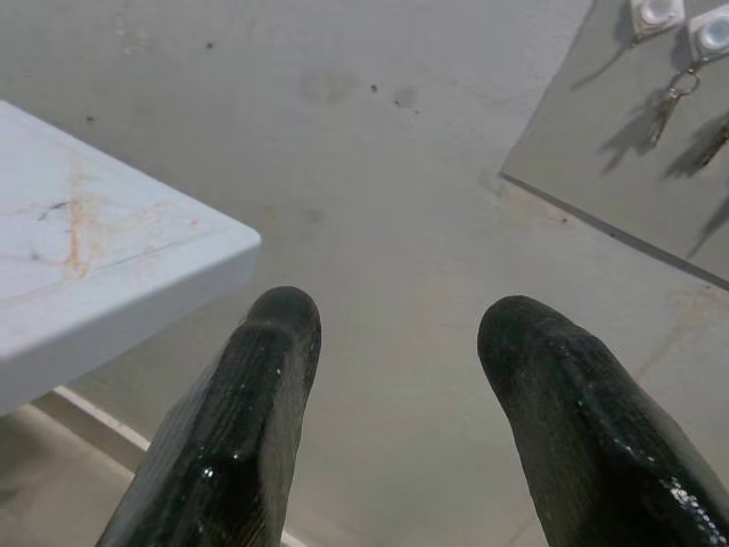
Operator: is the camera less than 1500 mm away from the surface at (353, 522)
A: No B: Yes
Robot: B
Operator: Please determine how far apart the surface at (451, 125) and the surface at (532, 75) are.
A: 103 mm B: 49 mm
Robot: A
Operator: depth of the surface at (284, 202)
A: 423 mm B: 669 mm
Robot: B
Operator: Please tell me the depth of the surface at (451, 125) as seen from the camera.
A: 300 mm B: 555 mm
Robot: B
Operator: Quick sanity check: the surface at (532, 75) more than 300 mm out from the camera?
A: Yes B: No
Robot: A
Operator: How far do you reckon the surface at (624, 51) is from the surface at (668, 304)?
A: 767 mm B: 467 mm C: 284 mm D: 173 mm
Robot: C
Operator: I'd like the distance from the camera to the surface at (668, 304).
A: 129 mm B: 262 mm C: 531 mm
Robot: C
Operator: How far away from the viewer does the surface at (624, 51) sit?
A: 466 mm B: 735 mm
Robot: A
